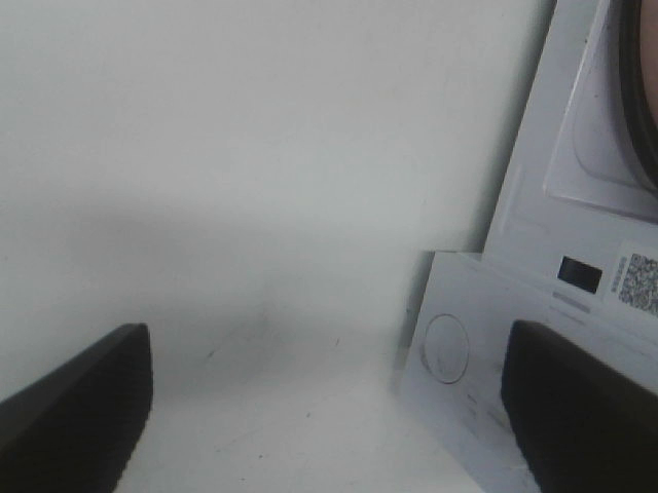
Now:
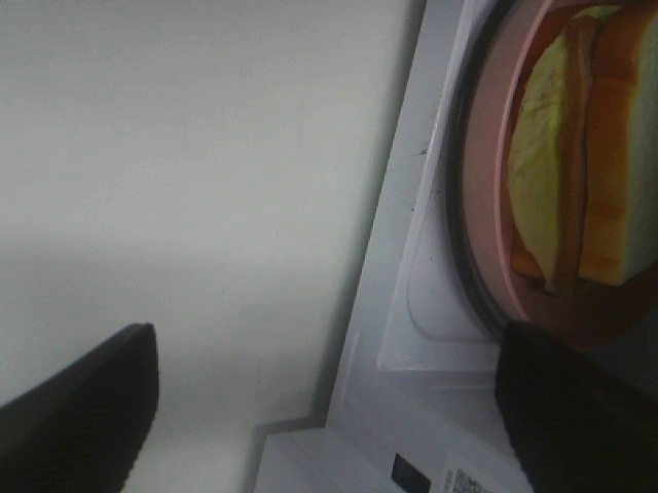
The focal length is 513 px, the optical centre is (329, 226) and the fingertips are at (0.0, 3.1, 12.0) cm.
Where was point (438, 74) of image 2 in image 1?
out of view
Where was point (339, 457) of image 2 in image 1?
[505, 267]
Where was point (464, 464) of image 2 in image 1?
[639, 249]
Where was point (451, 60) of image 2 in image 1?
out of view
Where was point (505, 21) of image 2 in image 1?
out of view
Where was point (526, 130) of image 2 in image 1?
out of view
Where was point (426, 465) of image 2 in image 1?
[596, 259]
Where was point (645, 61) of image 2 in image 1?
out of view
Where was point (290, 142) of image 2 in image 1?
out of view
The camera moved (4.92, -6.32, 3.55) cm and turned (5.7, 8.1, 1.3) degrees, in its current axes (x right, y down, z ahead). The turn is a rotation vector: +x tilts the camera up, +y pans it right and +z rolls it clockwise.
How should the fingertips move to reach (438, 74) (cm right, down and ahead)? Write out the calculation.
Same point in image 1: out of view, so can't triangulate
Estimated depth ≈ 24.6 cm
Right of the camera = (x - centre x) × depth / focal length = (438 - 329) × 24.6 / 513 = 5.2 cm
Down from the camera = (y - centre y) × depth / focal length = (74 - 226) × 24.6 / 513 = -7.3 cm
Offset = (right, down, depth) - fingertips = (5.2, -7.3, 24.6) - (0.0, 3.1, 12.0) = (5.2, -10.4, 12.6) cm
Between the fingers? no
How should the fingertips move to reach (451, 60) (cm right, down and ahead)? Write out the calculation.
Same point in image 1: out of view, so can't triangulate
Estimated depth ≈ 24.2 cm
Right of the camera = (x - centre x) × depth / focal length = (451 - 329) × 24.2 / 513 = 5.8 cm
Down from the camera = (y - centre y) × depth / focal length = (60 - 226) × 24.2 / 513 = -7.8 cm
Offset = (right, down, depth) - fingertips = (5.8, -7.8, 24.2) - (0.0, 3.1, 12.0) = (5.8, -10.9, 12.2) cm
Between the fingers? no
